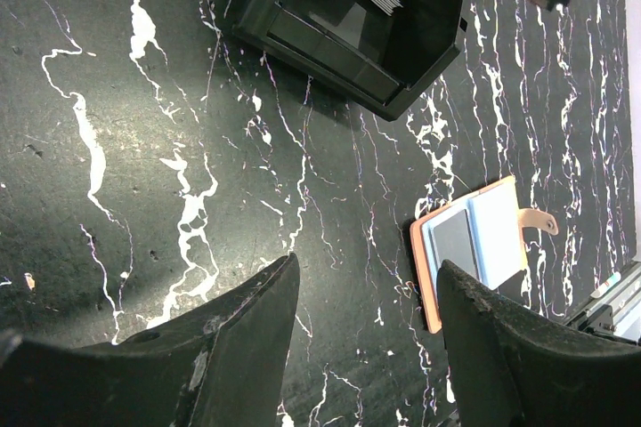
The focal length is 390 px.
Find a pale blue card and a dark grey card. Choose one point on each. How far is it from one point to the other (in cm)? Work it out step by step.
Pale blue card: at (497, 236), depth ≈ 38.9 cm
Dark grey card: at (454, 244), depth ≈ 34.8 cm
Offset in the image plane ≈ 5.2 cm
Depth offset = 38.9 − 34.8 = 4.1 cm
Straight-line distance = √(offset in the image plane² + depth offset²) = √(5.2² + 4.1²) = 6.6 cm
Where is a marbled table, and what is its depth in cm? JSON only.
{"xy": [133, 179], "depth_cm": 20.0}
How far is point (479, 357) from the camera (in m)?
0.090
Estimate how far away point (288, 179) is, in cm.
25.5
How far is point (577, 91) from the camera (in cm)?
51.9
